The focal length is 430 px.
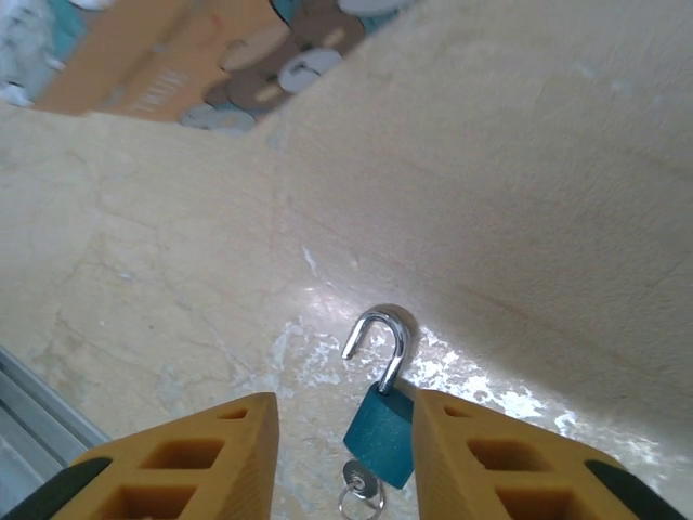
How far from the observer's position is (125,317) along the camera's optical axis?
0.698ft

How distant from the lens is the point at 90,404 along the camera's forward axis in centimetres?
24.0

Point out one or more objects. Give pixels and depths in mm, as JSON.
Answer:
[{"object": "key", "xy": [356, 482], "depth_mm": 151}, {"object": "mottled beige table", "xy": [520, 195], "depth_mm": 115}, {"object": "teal padlock", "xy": [381, 433], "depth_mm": 133}]

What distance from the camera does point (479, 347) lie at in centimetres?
12.5

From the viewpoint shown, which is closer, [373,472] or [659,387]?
[659,387]

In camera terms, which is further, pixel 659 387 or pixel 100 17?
pixel 659 387

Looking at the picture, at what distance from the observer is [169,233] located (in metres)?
0.188

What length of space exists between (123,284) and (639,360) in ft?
0.691

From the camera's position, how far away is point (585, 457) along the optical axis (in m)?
0.065

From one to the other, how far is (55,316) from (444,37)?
0.835 feet

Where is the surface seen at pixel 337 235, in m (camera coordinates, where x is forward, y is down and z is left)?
(0.145, -0.007, 0.002)

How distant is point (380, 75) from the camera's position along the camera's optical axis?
0.426 feet

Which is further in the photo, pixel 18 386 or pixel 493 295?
pixel 18 386

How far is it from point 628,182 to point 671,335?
38mm

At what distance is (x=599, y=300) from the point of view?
10.8 cm

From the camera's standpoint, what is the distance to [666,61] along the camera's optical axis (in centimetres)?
9.6

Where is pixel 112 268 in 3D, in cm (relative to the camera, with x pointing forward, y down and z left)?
(21.3, 0.5, 11.6)
